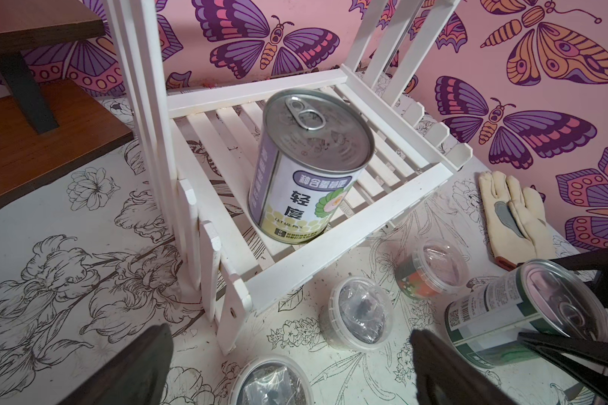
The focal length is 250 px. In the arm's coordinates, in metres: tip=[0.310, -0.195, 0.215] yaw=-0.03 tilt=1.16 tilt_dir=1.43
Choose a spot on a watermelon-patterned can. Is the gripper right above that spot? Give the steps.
Watermelon-patterned can: pixel (316, 151)
Where the gripper would land: (248, 381)
Offset right in the picture ~ 0.013 m
Offset up in the picture ~ 0.094 m
Picture right, in the arm's axes = (cos(yaw), sin(yaw)) = (cos(-0.03), sin(-0.03)) = (1.000, -0.030)
Picture up, in the arm's axes = (-sin(yaw), cos(yaw)) = (0.030, 1.000)
Move = offset right * picture right + offset up * picture up = 0.013 * (1.000, -0.030) + 0.094 * (0.030, 1.000) = (0.016, 0.094) m
Target = tip + move = (0.310, -0.195) + (0.016, 0.094) = (0.326, -0.101) m
Distance to move = sqrt(0.016**2 + 0.094**2) = 0.095 m
Lined up (within 0.02 m)? 0.095 >= 0.02, so no
